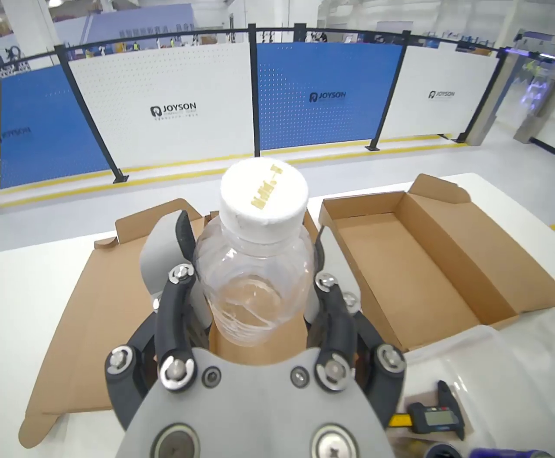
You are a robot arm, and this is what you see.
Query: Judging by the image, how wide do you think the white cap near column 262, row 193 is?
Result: A gripper closing on the white cap near column 262, row 193 needs an opening of about 0.033 m.
